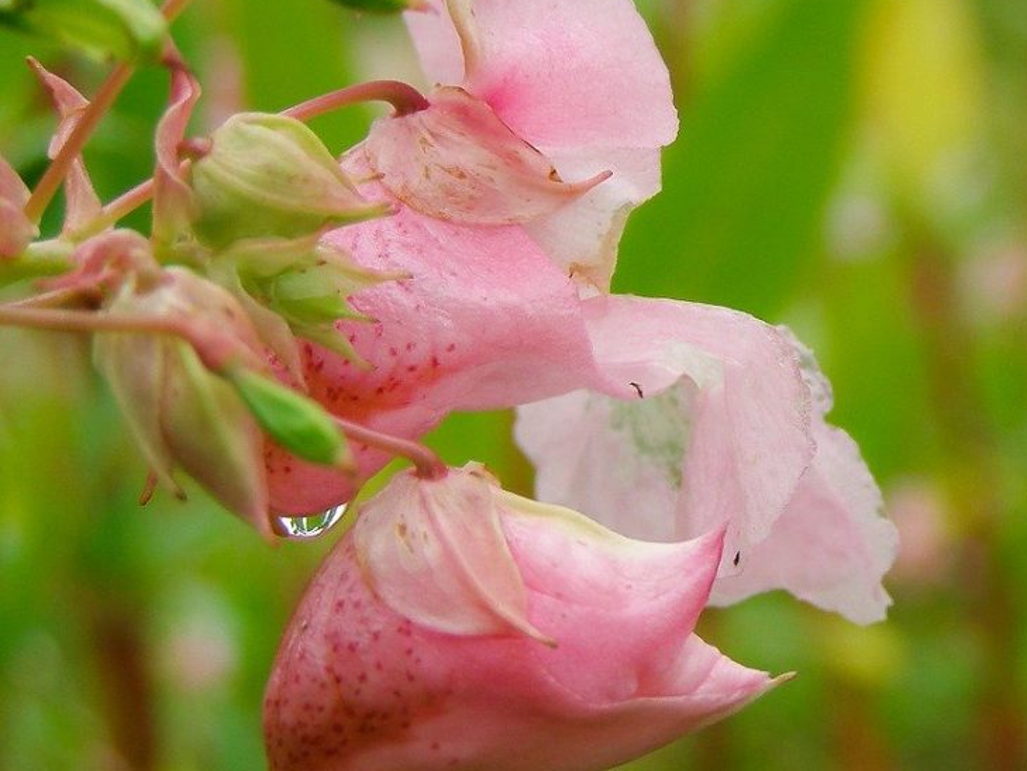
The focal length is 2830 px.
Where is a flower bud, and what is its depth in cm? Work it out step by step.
Location: (188, 389)
Edges: (144, 275), (262, 532)
Size in the image = sqrt((262 - 144)**2 + (532 - 275)**2) = 283 px
True size ~ 1.1 cm
Distance = focal length * true size / size in the image = 2830 * 1.1 / 283 = 11.0 cm
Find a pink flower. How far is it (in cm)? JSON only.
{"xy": [548, 254], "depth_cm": 13.4}
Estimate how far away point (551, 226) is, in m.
0.13
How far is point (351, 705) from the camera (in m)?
0.12
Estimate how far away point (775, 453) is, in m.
0.13
